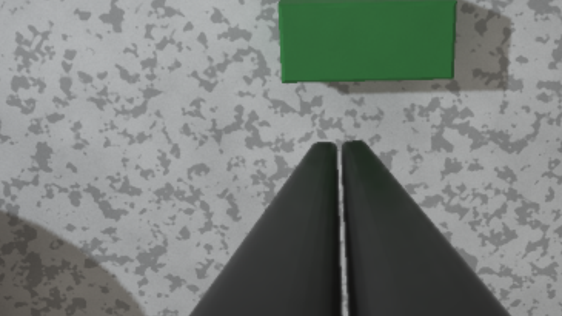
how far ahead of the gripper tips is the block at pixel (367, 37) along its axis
7.8 cm.
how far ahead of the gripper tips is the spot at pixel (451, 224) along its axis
10.2 cm.
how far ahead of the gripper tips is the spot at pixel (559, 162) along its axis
10.2 cm.
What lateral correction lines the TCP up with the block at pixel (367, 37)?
1.0 cm right.
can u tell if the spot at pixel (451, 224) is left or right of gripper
Right.
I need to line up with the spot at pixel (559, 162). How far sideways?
8.9 cm right.
